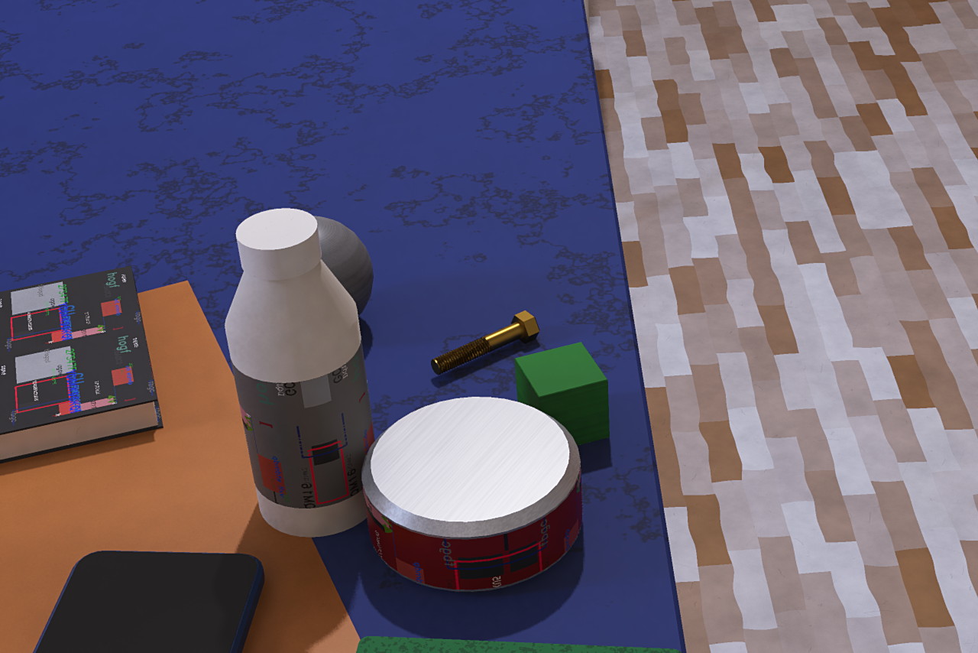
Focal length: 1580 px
Is the bolt @ (489, 342) set back farther from the camera than the bottle @ (299, 378)? Return a boolean. Answer: true
Which is closer: the surface at (462, 547), the surface at (227, 4)? Answer: surface at (462, 547)
what is distance of the surface at (540, 592) to the camera
Measure in m. Just the number. Answer: 0.597
The cube @ (566, 390) is how far from the camera (m)? Just the number. Answer: 0.651
Depth reading at the surface at (82, 574) (m)? Just the number. Answer: 0.610
Could you estimate how far the can @ (473, 494) is from the camera (m)? Just the number. Answer: 0.593
Is the surface at (87, 340) less than 0.33 metres from the camera? Return a boolean. Answer: false
Measure the straight-line distance from the bottle @ (299, 378) to the bolt @ (489, 342). Measure in m. Just the number. Answer: 0.152
